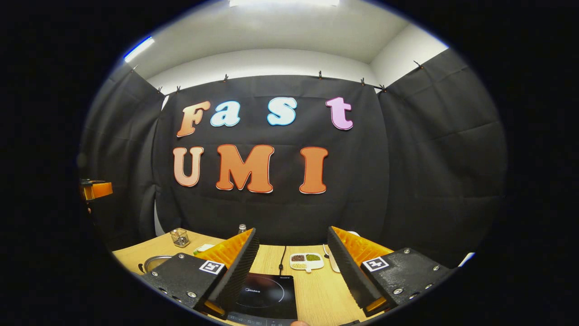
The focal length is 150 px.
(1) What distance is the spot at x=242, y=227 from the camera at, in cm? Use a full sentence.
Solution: As far as I can tell, the spot at x=242, y=227 is 56.2 centimetres from the camera.
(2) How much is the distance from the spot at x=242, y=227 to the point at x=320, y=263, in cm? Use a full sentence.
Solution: The distance of the spot at x=242, y=227 from the point at x=320, y=263 is about 39.8 centimetres.
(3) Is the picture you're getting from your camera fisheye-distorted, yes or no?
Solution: Yes
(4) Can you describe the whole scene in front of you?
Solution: I'm looking through a wide round lens at a wooden table with my two gripper fingers reaching over it. There's a flat cooktop between the fingers, along with a few small items on the table. Behind it, big letters on a dark backdrop spell out "Fast UMI".
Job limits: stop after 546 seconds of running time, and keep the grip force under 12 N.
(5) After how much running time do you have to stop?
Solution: 546 seconds
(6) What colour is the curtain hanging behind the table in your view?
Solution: The curtain is black.
